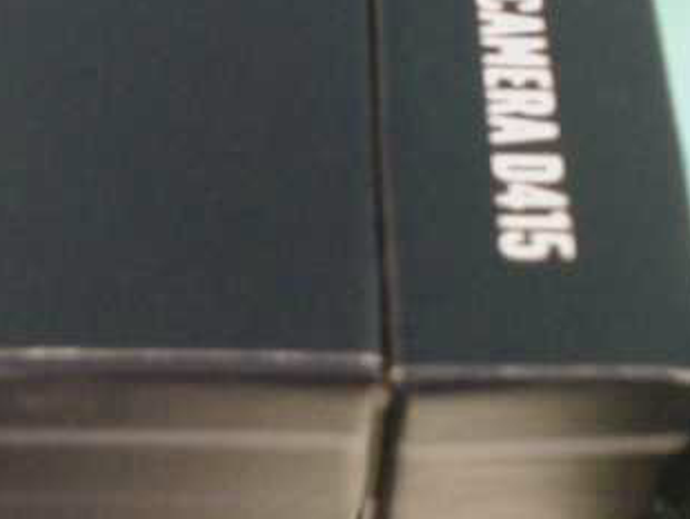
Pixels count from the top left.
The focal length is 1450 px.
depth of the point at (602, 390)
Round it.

9 centimeters.

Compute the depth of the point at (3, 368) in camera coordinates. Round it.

8 centimeters.

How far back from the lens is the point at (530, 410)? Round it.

9 centimeters.

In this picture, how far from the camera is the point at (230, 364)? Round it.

8 centimeters.

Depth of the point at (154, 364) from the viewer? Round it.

8 centimeters.

